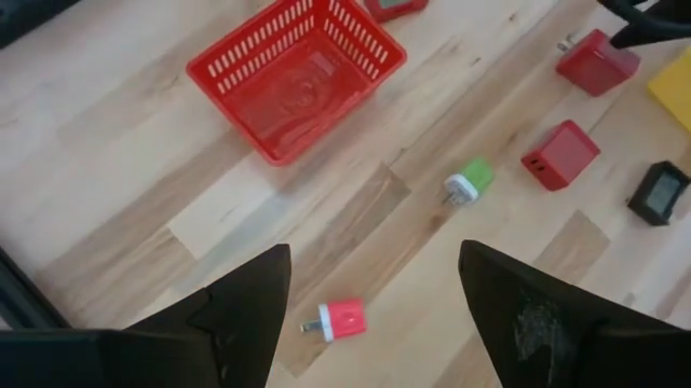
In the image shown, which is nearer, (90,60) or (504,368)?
(504,368)

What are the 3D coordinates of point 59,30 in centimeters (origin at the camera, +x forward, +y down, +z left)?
(33.0, -16.0, 27.5)

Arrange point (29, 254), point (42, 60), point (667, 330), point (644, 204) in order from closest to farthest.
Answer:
1. point (667, 330)
2. point (29, 254)
3. point (42, 60)
4. point (644, 204)

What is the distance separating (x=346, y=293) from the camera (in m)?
0.32

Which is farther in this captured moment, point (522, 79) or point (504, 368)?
point (522, 79)

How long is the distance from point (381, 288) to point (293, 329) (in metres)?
0.09

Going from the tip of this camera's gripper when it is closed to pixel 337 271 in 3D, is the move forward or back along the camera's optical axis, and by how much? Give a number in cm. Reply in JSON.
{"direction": "forward", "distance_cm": 20.9}

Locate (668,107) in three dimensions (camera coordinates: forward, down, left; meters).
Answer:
(0.390, -0.102, -0.362)

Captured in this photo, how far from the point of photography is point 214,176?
32.1 cm

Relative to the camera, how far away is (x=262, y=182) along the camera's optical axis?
1.068 feet

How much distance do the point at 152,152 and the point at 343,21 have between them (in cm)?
21.6

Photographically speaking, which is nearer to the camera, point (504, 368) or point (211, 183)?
point (504, 368)

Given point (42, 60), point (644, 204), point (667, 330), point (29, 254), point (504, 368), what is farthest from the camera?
point (644, 204)

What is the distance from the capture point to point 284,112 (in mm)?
338

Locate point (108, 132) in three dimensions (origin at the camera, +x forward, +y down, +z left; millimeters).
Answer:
(318, -60, 220)

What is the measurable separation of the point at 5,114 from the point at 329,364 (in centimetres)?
36.5

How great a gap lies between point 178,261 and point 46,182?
0.14m

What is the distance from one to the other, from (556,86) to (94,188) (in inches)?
18.73

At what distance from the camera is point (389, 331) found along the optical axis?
313 mm

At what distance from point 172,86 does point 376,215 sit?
0.23 metres

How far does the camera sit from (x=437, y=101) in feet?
1.19

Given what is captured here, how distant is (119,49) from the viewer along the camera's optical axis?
1.095 feet

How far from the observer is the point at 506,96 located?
1.225 feet

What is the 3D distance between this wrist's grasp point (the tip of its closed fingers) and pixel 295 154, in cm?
18.6

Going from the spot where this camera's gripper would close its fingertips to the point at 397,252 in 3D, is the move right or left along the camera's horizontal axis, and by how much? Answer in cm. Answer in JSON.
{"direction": "right", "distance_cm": 3.6}

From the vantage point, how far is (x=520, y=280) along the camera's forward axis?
7.6cm

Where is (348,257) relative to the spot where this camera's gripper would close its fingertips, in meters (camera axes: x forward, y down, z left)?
(0.212, 0.036, 0.010)
